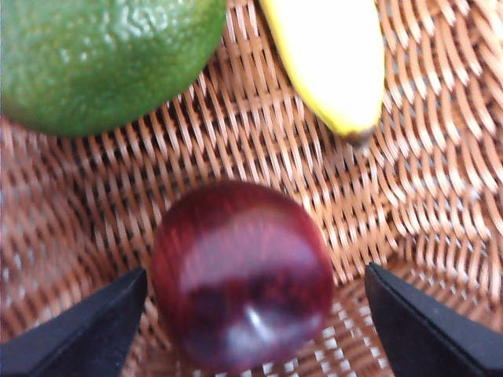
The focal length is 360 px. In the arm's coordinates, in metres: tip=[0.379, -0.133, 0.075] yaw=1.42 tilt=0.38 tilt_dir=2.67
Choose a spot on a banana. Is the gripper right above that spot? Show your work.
Banana: at (327, 39)
Spot straight below the gripper: (260, 274)
Error right in the picture ≈ 0.023 m
Error up in the picture ≈ 0.080 m
Picture right, in the arm's axes = (cos(yaw), sin(yaw)) = (cos(1.42), sin(1.42)) = (0.150, 0.989)
Picture up, in the arm's axes = (-sin(yaw), cos(yaw)) = (-0.989, 0.150)
Move = error right × picture right + error up × picture up = 0.023 × (0.150, 0.989) + 0.080 × (-0.989, 0.150) = (-0.076, 0.035) m
Target = tip + move = (0.379, -0.133) + (-0.076, 0.035) = (0.303, -0.098) m
Distance to move = √((-0.076)² + 0.035²) = 0.084 m
Lined up (within 0.02 m)? 0.084 ≥ 0.02, so no
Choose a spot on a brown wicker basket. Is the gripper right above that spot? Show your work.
Brown wicker basket: at (413, 206)
Spot straight below the gripper: (260, 274)
Error right in the picture ≈ 0.073 m
Error up in the picture ≈ 0.021 m
Picture right, in the arm's axes = (cos(yaw), sin(yaw)) = (cos(1.42), sin(1.42)) = (0.150, 0.989)
Picture up, in the arm's axes = (-sin(yaw), cos(yaw)) = (-0.989, 0.150)
Move = error right × picture right + error up × picture up = 0.073 × (0.150, 0.989) + 0.021 × (-0.989, 0.150) = (-0.010, 0.075) m
Target = tip + move = (0.379, -0.133) + (-0.010, 0.075) = (0.369, -0.058) m
Distance to move = √((-0.010)² + 0.075²) = 0.076 m
Lined up (within 0.02 m)? 0.076 ≥ 0.02, so no
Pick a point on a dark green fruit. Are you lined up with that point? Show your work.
Dark green fruit: at (89, 64)
Spot straight below the gripper: (260, 274)
Error right in the picture ≈ -0.050 m
Error up in the picture ≈ 0.066 m
Picture right, in the arm's axes = (cos(yaw), sin(yaw)) = (cos(1.42), sin(1.42)) = (0.150, 0.989)
Picture up, in the arm's axes = (-sin(yaw), cos(yaw)) = (-0.989, 0.150)
Move = error right × picture right + error up × picture up = -0.050 × (0.150, 0.989) + 0.066 × (-0.989, 0.150) = (-0.073, -0.040) m
Target = tip + move = (0.379, -0.133) + (-0.073, -0.040) = (0.306, -0.173) m
Distance to move = √((-0.073)² + (-0.040)²) = 0.083 m
Lined up (within 0.02 m)? 0.083 ≥ 0.02, so no
